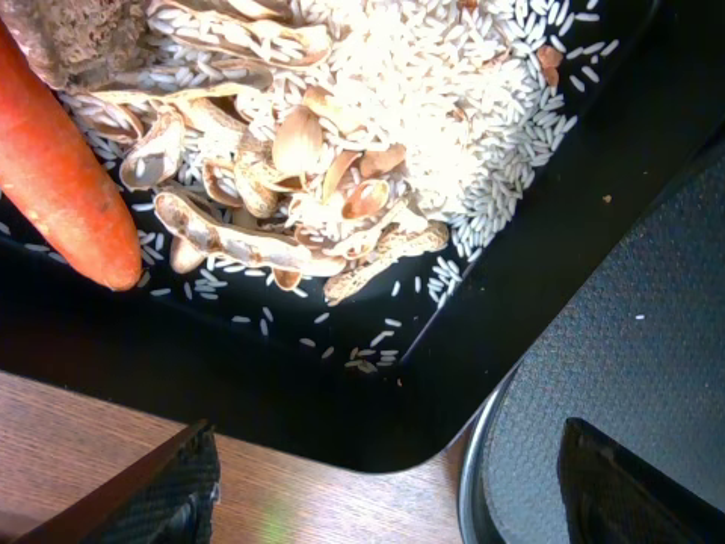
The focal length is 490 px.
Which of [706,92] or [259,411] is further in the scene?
[259,411]

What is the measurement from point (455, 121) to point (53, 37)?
0.321 ft

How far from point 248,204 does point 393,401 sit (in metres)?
0.091

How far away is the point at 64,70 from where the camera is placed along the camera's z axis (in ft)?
0.383

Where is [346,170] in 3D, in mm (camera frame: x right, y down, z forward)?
(-4, -27, 131)

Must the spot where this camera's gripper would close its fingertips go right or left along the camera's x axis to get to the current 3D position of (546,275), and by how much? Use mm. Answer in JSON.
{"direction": "right", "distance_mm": 51}

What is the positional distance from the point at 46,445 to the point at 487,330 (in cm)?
17.9

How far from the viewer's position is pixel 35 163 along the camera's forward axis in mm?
123

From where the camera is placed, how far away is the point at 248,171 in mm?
139

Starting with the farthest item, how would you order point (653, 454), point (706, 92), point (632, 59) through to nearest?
1. point (653, 454)
2. point (632, 59)
3. point (706, 92)

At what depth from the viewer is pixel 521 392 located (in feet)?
0.678

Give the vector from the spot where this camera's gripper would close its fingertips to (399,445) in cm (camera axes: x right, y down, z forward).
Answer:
(0.8, 2.6, 7.4)

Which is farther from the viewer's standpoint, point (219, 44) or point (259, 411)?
point (259, 411)

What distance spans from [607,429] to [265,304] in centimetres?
17.0

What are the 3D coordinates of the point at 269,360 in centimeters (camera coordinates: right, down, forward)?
(-3.3, 3.2, 17.8)

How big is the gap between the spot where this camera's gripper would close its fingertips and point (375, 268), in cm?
7.5

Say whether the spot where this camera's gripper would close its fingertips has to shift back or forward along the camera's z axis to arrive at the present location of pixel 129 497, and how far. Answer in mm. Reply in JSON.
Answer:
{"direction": "back", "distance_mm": 28}

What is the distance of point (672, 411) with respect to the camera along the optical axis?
222 mm

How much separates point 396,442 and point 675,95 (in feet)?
0.446

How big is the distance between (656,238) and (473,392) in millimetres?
90

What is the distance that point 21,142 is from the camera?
120 millimetres

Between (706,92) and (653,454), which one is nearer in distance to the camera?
(706,92)

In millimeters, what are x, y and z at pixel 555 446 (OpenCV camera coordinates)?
(91, 83, 226)

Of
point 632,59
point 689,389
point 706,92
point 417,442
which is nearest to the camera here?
point 706,92

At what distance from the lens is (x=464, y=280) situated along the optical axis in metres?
0.175

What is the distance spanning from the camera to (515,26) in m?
0.134

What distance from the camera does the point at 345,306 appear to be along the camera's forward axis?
177 millimetres
